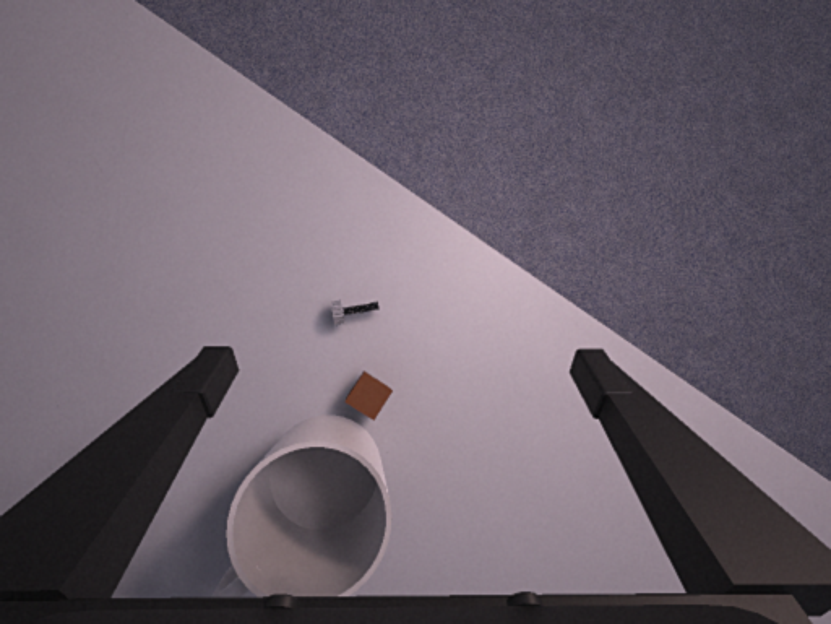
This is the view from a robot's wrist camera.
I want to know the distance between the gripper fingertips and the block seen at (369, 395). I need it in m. 0.165 m
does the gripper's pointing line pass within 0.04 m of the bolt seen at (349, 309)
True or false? false
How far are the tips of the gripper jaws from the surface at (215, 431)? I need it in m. 0.230 m
